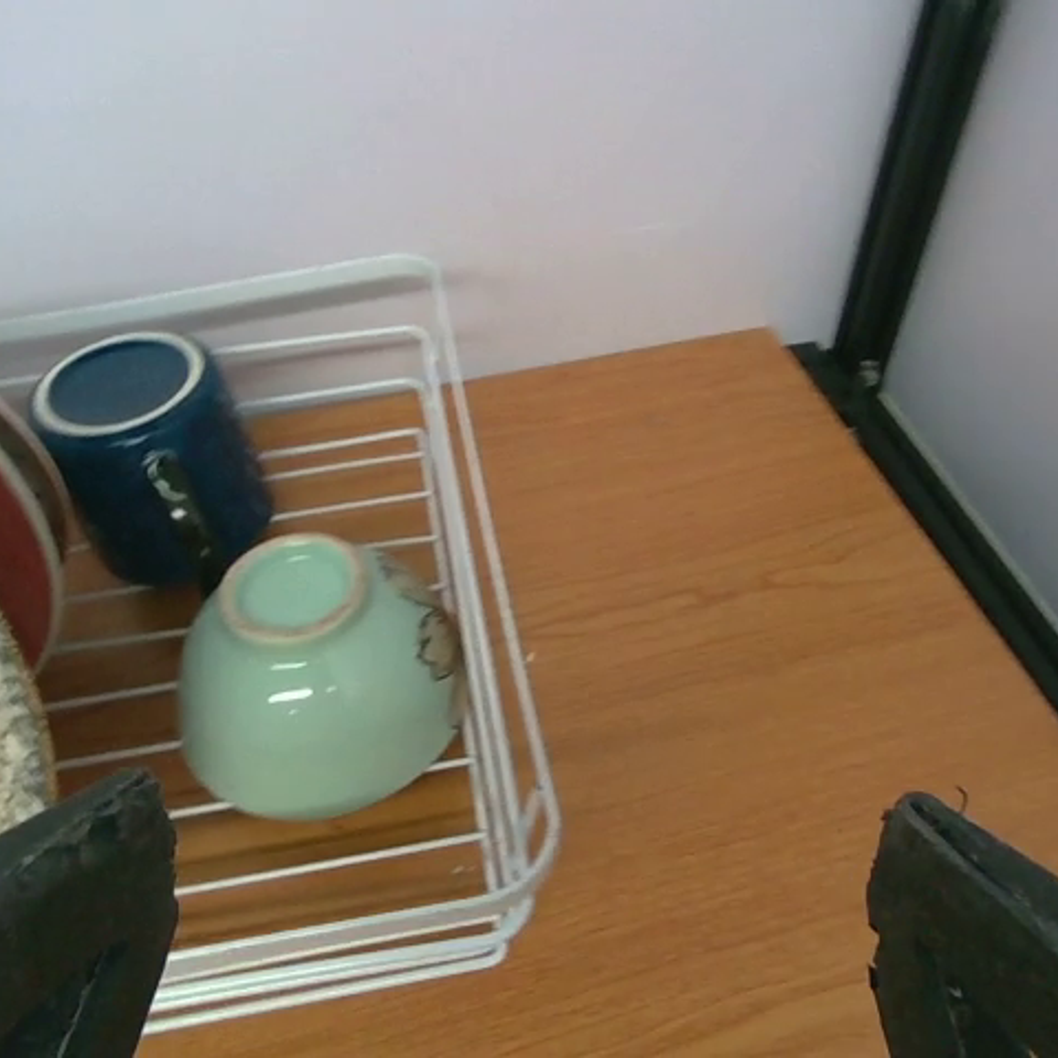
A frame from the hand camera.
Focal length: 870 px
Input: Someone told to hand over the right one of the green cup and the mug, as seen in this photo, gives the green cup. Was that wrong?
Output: No
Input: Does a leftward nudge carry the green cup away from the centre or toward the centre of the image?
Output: Away from the centre
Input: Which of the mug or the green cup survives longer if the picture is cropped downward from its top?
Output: The green cup
